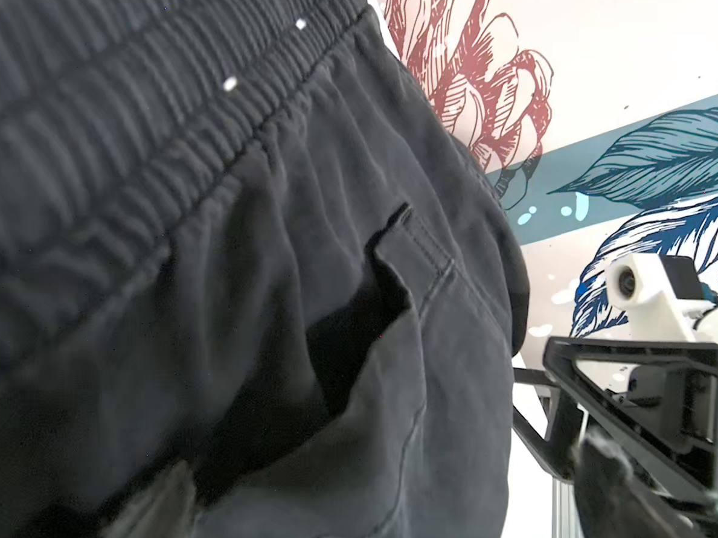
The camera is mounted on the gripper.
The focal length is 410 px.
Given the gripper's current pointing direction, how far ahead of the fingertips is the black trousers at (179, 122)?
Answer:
I'd say 1.0 in.
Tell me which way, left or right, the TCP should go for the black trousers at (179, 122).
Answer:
The answer is left.
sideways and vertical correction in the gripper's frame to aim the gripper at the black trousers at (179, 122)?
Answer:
Go 1.7 in to the left and 2.8 in up.
